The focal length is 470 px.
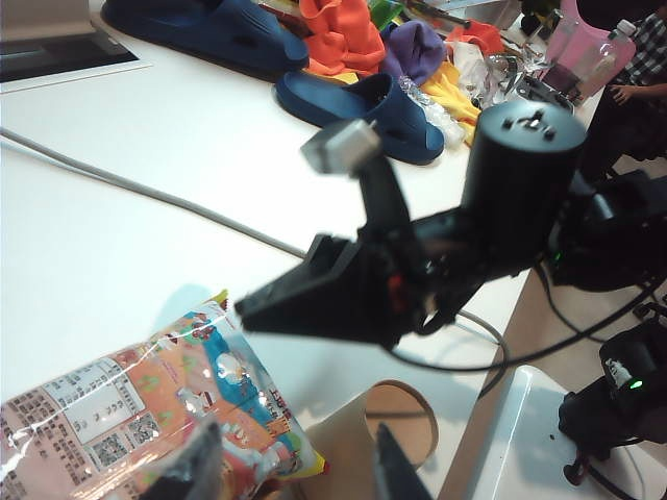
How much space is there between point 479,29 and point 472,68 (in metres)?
0.152

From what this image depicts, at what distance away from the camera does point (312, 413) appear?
38.3 centimetres

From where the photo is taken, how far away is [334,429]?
0.311 meters

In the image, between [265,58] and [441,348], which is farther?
[265,58]

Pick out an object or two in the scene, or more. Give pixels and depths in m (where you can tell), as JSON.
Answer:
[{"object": "grey cable", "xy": [126, 182]}, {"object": "paper cup", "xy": [401, 418], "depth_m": 0.298}]

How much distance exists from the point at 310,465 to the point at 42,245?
274 mm

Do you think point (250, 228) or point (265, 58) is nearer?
point (250, 228)

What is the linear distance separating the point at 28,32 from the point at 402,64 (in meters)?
0.584

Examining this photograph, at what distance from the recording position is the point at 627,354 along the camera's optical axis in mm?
438

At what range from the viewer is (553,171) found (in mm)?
243

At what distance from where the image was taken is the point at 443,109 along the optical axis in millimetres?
836

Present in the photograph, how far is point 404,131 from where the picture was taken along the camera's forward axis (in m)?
0.702

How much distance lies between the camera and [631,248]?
275 mm

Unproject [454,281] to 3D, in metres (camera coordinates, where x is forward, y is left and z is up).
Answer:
(0.286, -0.068, -0.019)

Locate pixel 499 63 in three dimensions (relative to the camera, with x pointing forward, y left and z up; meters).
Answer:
(1.133, -0.375, 0.449)

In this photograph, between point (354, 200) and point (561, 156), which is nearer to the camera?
point (561, 156)

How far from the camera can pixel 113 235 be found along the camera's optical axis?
0.412 m

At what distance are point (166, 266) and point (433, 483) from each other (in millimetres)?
290
